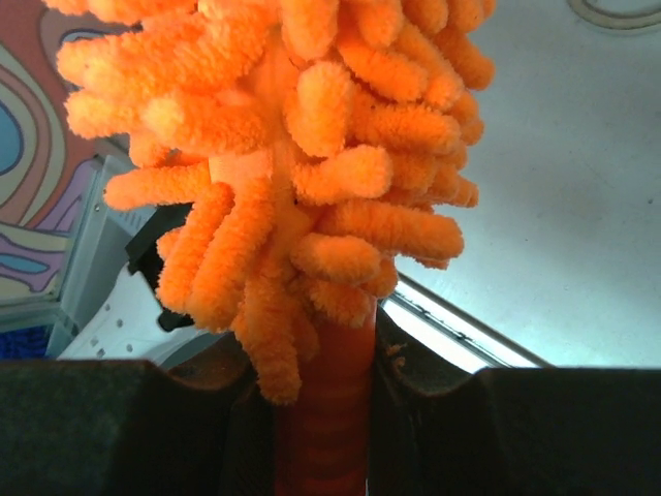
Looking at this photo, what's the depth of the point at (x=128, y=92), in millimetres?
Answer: 64 millimetres
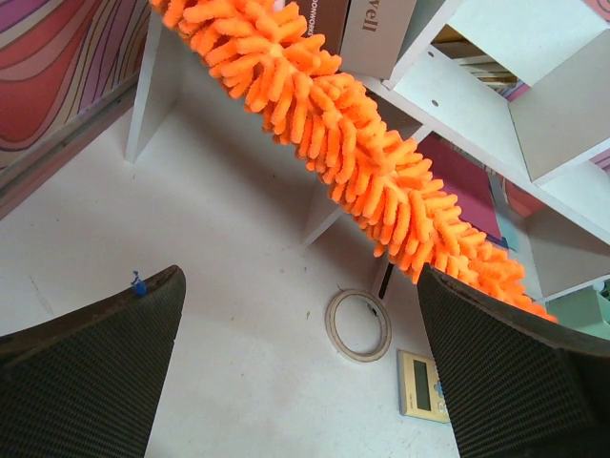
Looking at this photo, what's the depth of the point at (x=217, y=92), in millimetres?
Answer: 591 millimetres
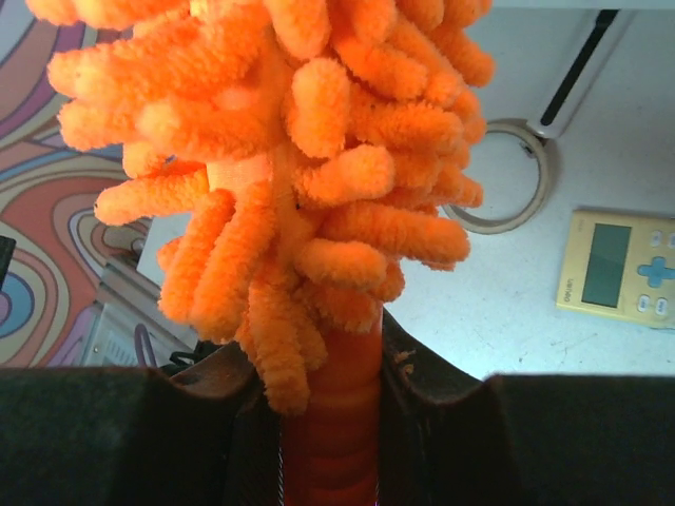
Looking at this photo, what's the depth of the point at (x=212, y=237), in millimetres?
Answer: 74 millimetres
